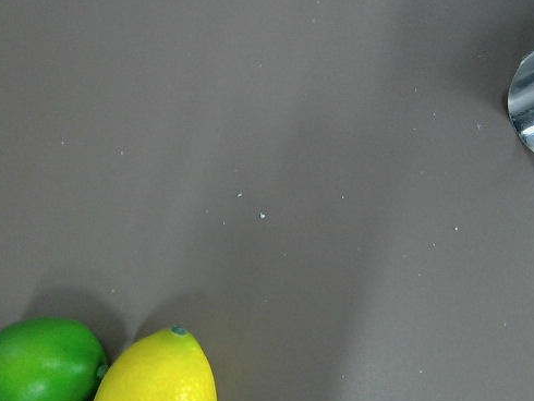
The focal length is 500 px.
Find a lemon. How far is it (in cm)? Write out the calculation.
Pixel: (164, 369)
Edges: (111, 366), (209, 366)
Apparent span = 209 - 111 = 98 px
True span ≈ 5.4 cm
Depth = focal length · true span / apparent span = 500 · 5.4 / 98 = 27.6 cm
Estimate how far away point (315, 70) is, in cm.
32.0
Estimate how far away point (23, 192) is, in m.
0.334
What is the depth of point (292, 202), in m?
0.317
